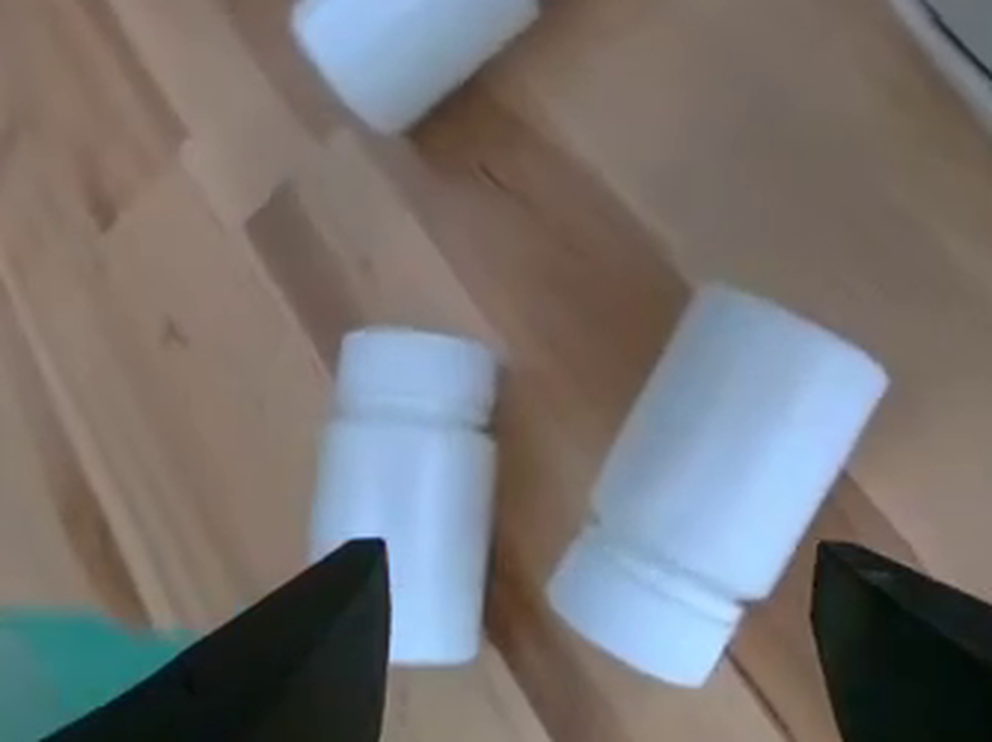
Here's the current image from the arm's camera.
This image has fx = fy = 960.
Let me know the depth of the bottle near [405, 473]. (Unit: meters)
0.20 m.
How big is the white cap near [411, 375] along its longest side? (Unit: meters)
0.03 m.
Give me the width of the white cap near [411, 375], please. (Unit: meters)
0.02 m.
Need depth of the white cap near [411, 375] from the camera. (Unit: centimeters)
21 cm.
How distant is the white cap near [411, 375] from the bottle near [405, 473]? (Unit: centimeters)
2 cm.
